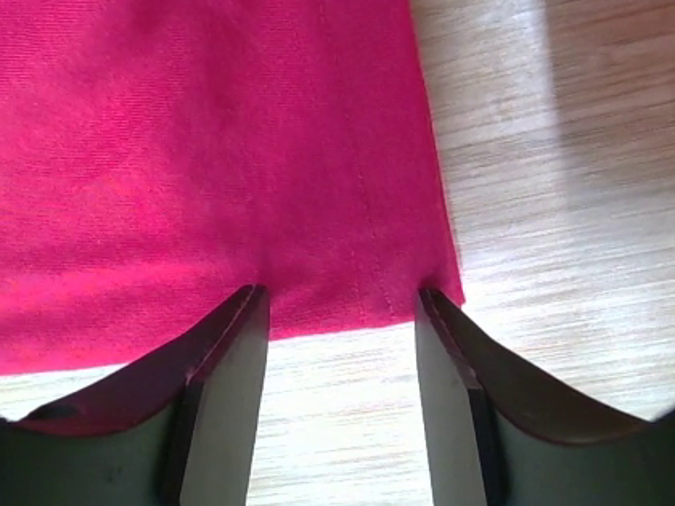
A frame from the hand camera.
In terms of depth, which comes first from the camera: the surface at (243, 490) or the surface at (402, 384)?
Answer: the surface at (243, 490)
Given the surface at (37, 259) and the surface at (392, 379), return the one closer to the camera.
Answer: the surface at (37, 259)
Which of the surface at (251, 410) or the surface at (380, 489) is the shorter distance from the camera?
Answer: the surface at (251, 410)
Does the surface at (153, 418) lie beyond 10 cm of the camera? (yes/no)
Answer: no
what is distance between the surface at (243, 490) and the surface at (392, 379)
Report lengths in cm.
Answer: 7.7 cm
